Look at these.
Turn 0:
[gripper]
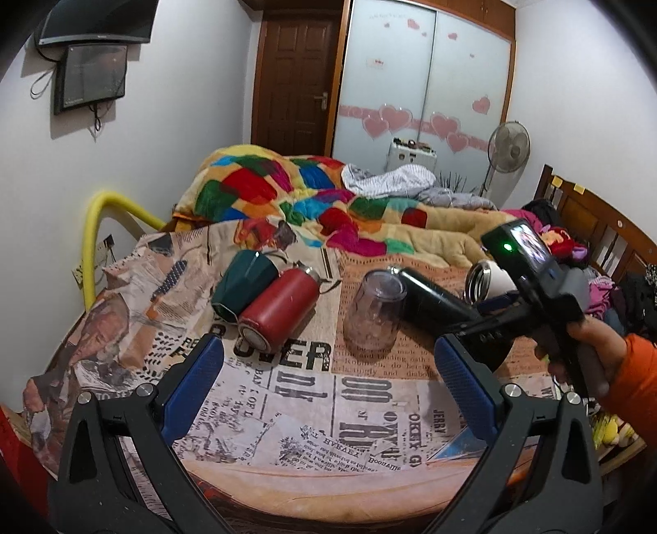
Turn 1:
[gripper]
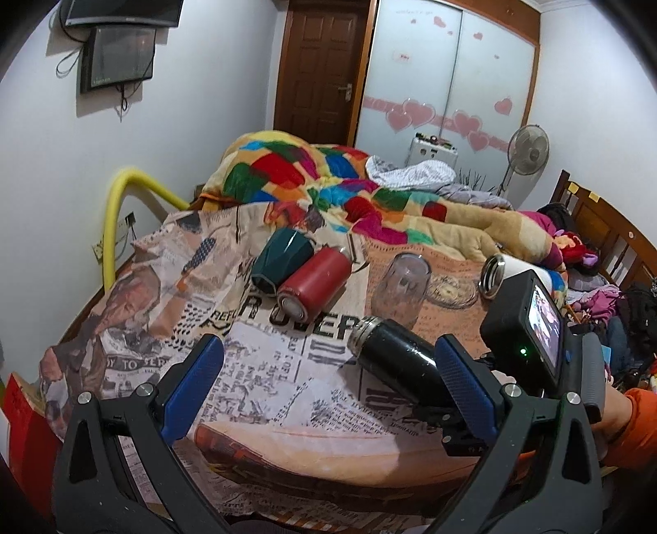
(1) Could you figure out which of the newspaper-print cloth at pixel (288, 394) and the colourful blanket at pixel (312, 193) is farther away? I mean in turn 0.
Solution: The colourful blanket
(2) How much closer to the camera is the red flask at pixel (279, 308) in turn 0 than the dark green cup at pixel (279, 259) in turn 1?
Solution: 2.0 inches
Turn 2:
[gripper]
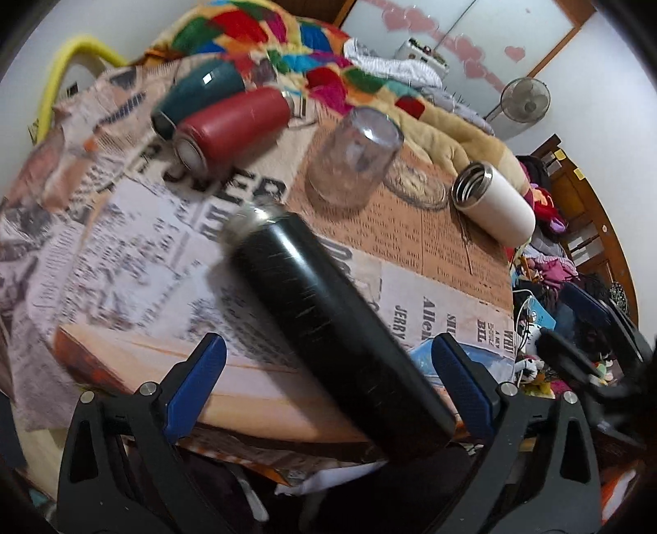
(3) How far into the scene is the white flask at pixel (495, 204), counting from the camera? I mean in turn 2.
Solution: 10.8 inches
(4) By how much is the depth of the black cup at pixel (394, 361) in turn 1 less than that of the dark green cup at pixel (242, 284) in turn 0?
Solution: 3.1 inches
